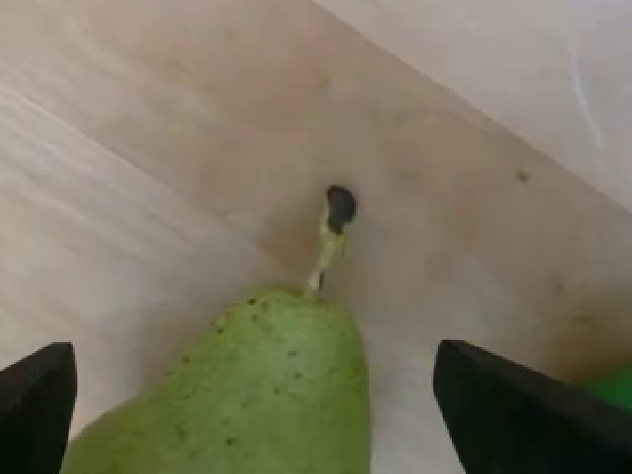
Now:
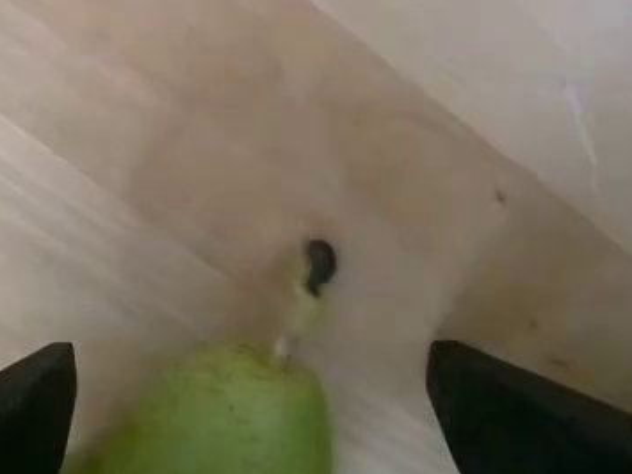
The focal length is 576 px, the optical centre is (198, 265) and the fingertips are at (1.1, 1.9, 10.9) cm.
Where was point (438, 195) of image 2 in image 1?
[467, 176]
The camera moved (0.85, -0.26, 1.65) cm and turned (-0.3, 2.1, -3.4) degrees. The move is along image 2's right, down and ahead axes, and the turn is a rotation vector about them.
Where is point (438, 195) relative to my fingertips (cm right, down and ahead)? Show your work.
In image 1: (467, 176)
Lens distortion: small
With the camera's turn undone = (467, 176) rotated by (0.3, -2.1, 3.4) degrees = (447, 190)
Shift in x = 447 − 438 = 9 px, too small to triangulate
Estimated depth ≈ 9.2 cm
Right of the camera = (x − centre x) × depth / focal length = (438 − 198) × 9.2 / 576 = 3.8 cm
Down from the camera = (y − centre y) × depth / focal length = (195 − 265) × 9.2 / 576 = -1.1 cm
Offset = (right, down, depth) − fingertips = (3.8, -1.1, 9.2) − (1.1, 1.9, 10.9) = (2.7, -3.0, -1.7) cm
Between the fingers? no
